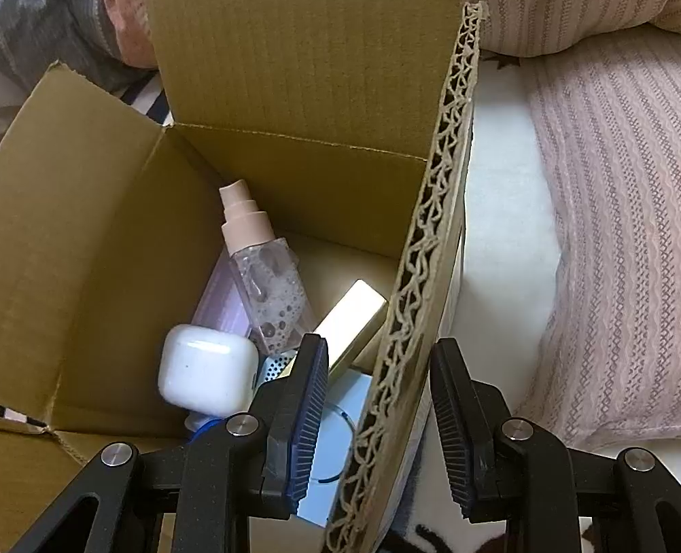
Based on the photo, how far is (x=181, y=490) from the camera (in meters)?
0.062

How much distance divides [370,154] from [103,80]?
395mm

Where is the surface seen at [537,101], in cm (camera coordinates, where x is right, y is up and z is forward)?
(13.7, 12.1, 25.0)

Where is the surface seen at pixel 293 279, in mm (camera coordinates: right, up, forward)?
(-23, -2, 202)

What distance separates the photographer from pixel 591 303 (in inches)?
6.20

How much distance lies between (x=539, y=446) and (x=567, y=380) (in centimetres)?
10.7

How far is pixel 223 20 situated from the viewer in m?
0.128

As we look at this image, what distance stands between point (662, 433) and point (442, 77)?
167mm

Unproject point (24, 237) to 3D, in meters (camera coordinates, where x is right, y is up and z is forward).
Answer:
(-0.135, 0.013, 0.140)

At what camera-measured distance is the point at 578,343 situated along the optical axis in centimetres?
15.8

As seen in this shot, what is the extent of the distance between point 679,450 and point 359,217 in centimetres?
20.5

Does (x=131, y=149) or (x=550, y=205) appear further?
(x=550, y=205)

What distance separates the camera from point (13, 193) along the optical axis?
136mm

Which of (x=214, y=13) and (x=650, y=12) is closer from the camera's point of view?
(x=214, y=13)

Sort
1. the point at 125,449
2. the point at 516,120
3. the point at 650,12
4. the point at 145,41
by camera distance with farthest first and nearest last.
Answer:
the point at 145,41, the point at 516,120, the point at 650,12, the point at 125,449

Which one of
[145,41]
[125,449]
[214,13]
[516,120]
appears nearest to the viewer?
[125,449]

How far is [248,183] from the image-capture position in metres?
0.208

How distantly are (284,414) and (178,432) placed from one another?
0.171m

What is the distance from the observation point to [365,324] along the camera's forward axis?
0.595 ft

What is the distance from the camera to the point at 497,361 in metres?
0.205

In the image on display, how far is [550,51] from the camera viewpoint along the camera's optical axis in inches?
9.19

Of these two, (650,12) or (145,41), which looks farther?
(145,41)

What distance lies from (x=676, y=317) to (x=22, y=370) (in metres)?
0.264
